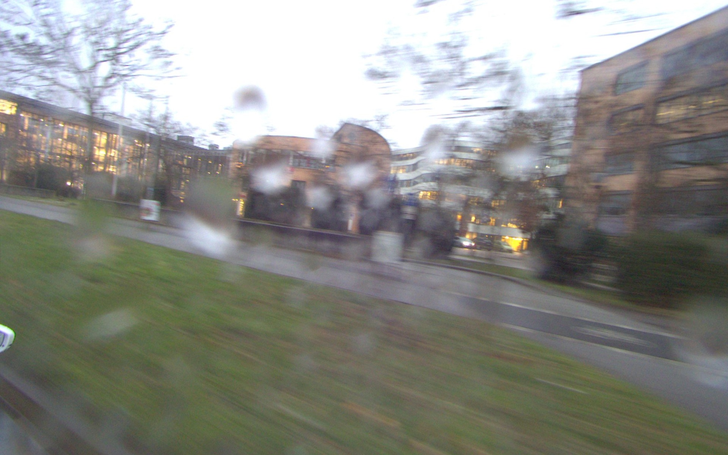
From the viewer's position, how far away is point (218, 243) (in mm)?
14117

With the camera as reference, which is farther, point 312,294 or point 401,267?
point 401,267

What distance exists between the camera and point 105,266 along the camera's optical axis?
711cm

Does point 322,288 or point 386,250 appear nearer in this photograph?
point 322,288

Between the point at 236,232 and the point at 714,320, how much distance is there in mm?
16691

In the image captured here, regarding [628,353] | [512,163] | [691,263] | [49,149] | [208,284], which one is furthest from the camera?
[49,149]

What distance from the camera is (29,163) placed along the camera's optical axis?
3985 cm

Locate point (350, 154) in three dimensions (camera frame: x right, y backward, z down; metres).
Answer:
(-0.83, -20.76, -4.44)

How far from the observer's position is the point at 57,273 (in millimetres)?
6144

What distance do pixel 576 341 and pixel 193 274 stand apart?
7106 mm

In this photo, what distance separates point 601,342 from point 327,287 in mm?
5213

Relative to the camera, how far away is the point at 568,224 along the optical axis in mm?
13041

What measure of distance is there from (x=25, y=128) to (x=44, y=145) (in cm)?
1055

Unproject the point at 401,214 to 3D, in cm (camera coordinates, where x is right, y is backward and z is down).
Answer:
(195, -2056, -124)

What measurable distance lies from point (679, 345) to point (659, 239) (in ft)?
14.9

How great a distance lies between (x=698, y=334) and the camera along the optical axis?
762cm

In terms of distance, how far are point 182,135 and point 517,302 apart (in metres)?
25.7

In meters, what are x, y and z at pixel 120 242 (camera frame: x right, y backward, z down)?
(-6.85, -10.47, 0.14)

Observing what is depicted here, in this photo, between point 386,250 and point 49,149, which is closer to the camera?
point 386,250

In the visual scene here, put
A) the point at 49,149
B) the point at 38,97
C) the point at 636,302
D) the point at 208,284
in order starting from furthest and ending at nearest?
the point at 49,149 > the point at 38,97 > the point at 636,302 > the point at 208,284

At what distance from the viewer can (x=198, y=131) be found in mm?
28612

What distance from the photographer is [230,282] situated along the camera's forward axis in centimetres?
739

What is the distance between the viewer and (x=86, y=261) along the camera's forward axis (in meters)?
7.69
